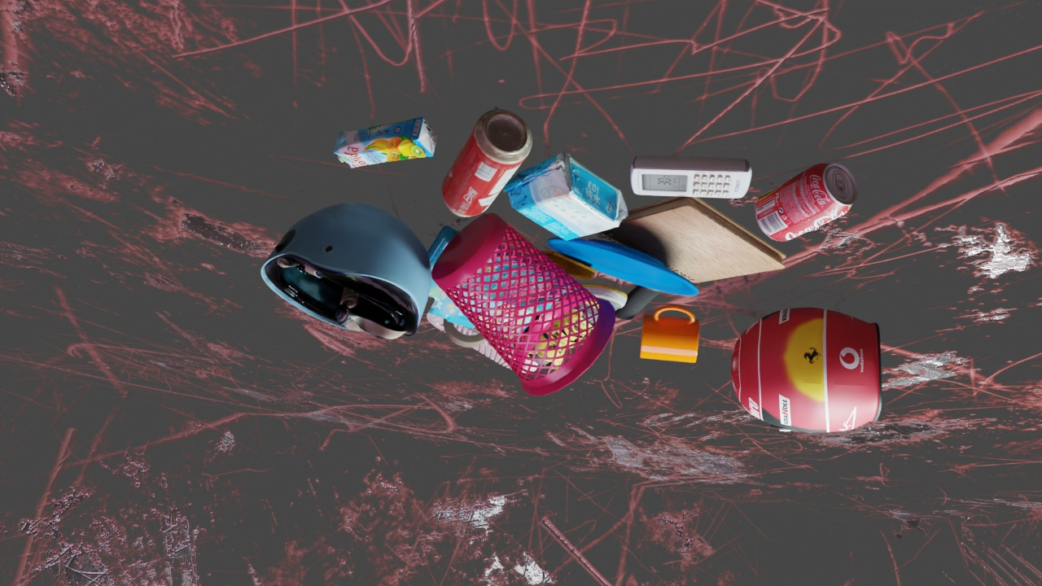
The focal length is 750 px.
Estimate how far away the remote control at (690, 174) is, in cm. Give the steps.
Edge pixels: (629, 174), (751, 180)
Real size across the line of sight: about 14.3 cm
Size in pixels = sqrt((751 - 629)^2 + (180 - 174)^2) = 122 px
Depth = focal length * real size / size in pixels = 750 * 14.3 / 122 = 87.9 cm
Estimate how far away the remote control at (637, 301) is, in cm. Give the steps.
Edge pixels: (618, 318), (649, 288)
Real size across the line of sight: about 7.2 cm
Size in pixels = sqrt((649 - 618)^2 + (318 - 288)^2) = 43 px
Depth = focal length * real size / size in pixels = 750 * 7.2 / 43 = 125.6 cm
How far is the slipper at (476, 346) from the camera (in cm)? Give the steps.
Edge pixels: (426, 314), (510, 369)
Real size across the line of sight: about 19.5 cm
Size in pixels = sqrt((510 - 426)^2 + (369 - 314)^2) = 100 px
Depth = focal length * real size / size in pixels = 750 * 19.5 / 100 = 146.2 cm
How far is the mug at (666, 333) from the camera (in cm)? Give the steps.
Edge pixels: (641, 333), (699, 333)
Real size across the line of sight: about 10.1 cm
Size in pixels = 699 - 641 = 58 px
Depth = focal length * real size / size in pixels = 750 * 10.1 / 58 = 130.6 cm
